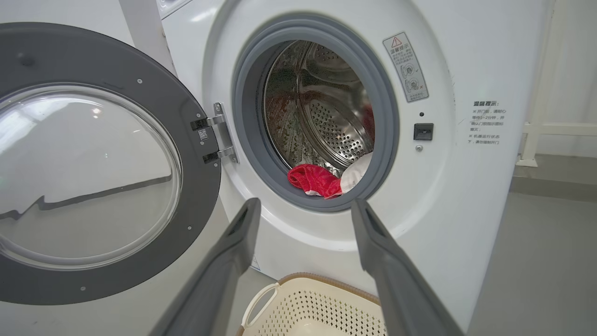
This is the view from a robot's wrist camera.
Depth comparison of the spot at pixel (322, 68) and the spot at pixel (277, 41): the farther is the spot at pixel (322, 68).
In the real scene, the spot at pixel (320, 217) and the steel drum located at (327, 121) are separated by 14 inches, point to point.
A string stretched from the spot at pixel (62, 228) to the spot at pixel (277, 41) would measure 18 inches.
The steel drum located at (327, 121) has a depth from the camera of 28 inches.
Looking at the spot at pixel (313, 22) and the spot at pixel (190, 170), the one further back is the spot at pixel (190, 170).
From the lens, the spot at pixel (218, 119) is about 19 inches away.
